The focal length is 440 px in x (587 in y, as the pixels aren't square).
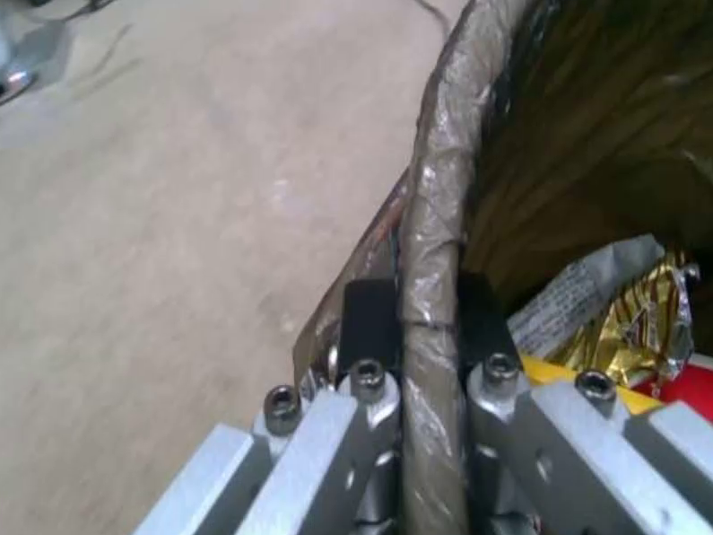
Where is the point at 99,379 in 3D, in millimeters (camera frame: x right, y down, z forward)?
(-383, 125, 666)

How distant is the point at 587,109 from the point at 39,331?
0.840 meters

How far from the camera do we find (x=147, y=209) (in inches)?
33.86

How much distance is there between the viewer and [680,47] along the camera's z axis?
6.63 inches

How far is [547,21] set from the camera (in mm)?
136

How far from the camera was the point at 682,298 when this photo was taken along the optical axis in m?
0.233

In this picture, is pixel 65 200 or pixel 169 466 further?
pixel 65 200

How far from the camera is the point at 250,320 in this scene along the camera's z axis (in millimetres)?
682

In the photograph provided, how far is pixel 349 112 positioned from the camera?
0.929 metres

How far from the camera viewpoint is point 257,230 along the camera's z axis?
2.575 feet

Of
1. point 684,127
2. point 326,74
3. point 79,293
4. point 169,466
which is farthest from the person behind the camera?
point 326,74

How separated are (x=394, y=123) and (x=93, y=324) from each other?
0.604 m

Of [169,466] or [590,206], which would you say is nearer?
[590,206]

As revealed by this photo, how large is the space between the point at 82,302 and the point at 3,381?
135mm

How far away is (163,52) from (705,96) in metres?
1.279

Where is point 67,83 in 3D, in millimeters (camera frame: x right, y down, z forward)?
(-777, -373, 1184)

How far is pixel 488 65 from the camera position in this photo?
118 mm

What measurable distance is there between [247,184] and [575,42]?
2.491 ft

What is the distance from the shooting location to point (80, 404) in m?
0.646

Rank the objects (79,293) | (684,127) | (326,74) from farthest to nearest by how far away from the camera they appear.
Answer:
(326,74) > (79,293) > (684,127)

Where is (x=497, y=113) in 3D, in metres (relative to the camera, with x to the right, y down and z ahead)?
(0.040, -0.033, 0.122)

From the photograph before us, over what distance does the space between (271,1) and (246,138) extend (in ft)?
1.685
